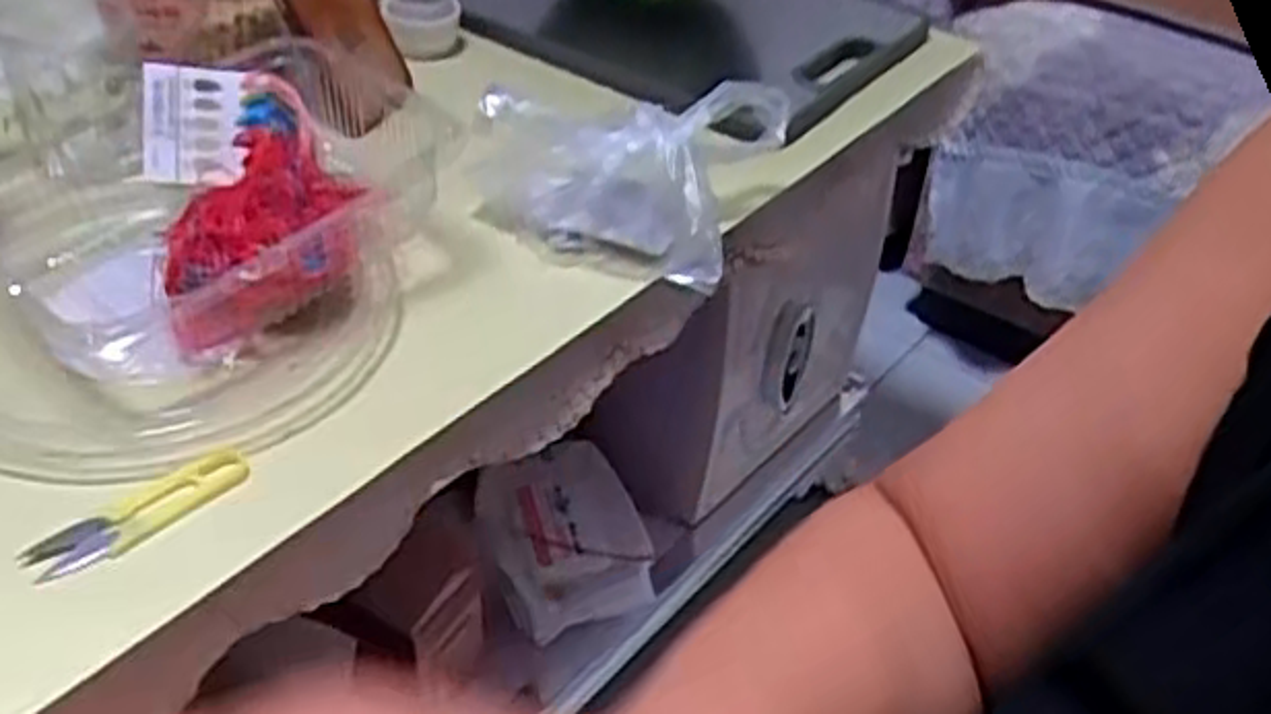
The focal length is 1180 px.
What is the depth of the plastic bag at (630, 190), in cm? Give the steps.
Endpoints: (475, 125), (787, 125)
Real size ~ 18.0 cm
Size in the image = 787 - 475 = 312 px
Distance = focal length * real size / size in the image = 1180 * 18.0 / 312 = 68.1 cm
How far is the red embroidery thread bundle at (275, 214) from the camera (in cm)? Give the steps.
Endpoints: (307, 112), (184, 354)
Real size ~ 13.8 cm
Size in the image = sqrt((307 - 184)**2 + (354 - 112)**2) = 271 px
Distance = focal length * real size / size in the image = 1180 * 13.8 / 271 = 60.1 cm
